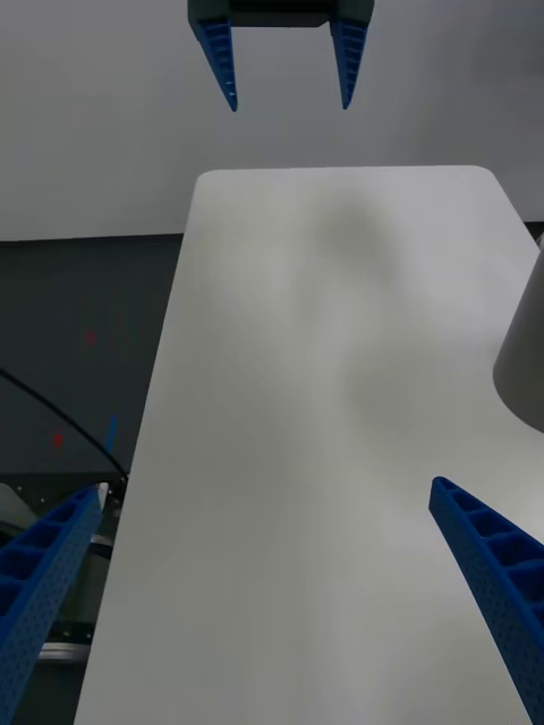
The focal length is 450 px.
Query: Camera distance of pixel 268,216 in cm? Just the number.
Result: 81.0
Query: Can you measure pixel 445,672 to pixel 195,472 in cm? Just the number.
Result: 29.6
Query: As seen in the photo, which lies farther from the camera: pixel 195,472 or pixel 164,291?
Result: pixel 164,291
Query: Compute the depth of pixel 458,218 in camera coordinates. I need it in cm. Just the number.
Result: 79.8
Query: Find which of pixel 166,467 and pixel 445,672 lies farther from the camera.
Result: pixel 166,467
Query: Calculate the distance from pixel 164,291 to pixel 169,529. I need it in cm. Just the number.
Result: 155.9
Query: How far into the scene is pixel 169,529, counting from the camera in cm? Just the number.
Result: 45.4
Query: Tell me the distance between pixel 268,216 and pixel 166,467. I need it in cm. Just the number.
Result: 50.8
